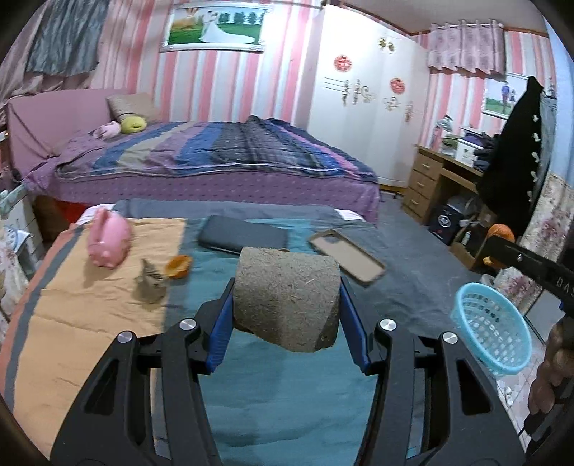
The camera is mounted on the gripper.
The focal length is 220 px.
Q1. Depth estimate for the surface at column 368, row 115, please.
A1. Its depth is about 7 feet.

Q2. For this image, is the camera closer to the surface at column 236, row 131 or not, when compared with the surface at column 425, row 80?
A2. Yes

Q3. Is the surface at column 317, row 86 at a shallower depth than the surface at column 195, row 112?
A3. Yes

